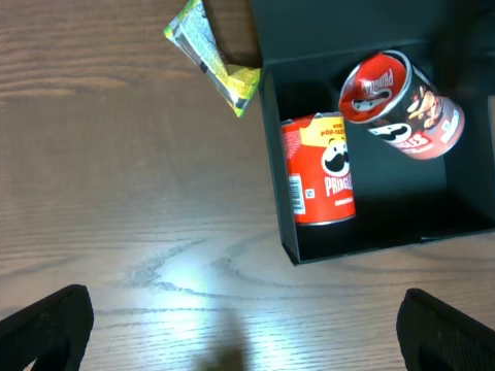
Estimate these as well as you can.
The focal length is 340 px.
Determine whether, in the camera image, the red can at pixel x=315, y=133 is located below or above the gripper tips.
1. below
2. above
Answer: 2
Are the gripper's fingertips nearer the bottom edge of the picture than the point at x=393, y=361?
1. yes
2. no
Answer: 2
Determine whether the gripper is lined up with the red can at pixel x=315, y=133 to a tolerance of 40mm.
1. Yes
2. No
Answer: 2
